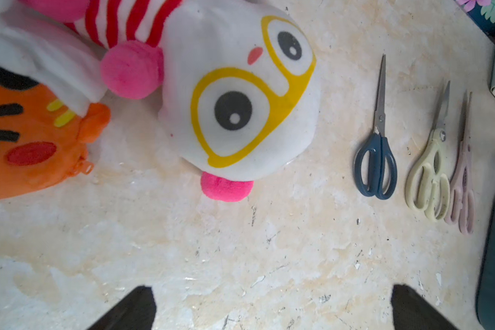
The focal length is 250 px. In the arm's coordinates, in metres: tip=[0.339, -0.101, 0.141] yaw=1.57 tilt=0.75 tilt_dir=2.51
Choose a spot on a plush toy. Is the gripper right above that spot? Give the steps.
Plush toy: pixel (17, 89)
Going straight down, the gripper lands at: (201, 238)
Offset right in the image ~ -0.100 m
Offset up in the image ~ 0.082 m
Image right, in the arm's axes = (cos(yaw), sin(yaw)) = (cos(1.57), sin(1.57)) = (0.001, 1.000)
Image up, in the arm's axes = (-sin(yaw), cos(yaw)) = (-1.000, 0.001)
Move = offset right * image right + offset up * image up = -0.100 * (0.001, 1.000) + 0.082 * (-1.000, 0.001) = (-0.082, -0.100) m
New position = tip + move = (0.339, -0.101) + (-0.082, -0.100) = (0.257, -0.201) m
Distance to move = sqrt((-0.082)**2 + (-0.100)**2) = 0.129 m
Lined up (within 0.02 m)? 0.129 >= 0.02, so no
